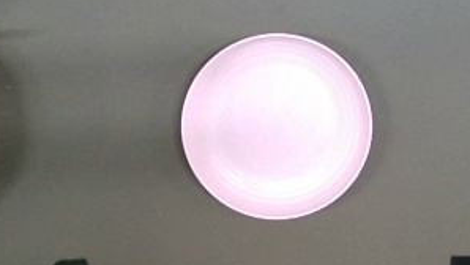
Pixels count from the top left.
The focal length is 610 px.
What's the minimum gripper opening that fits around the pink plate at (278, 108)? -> 19.6 cm or so.
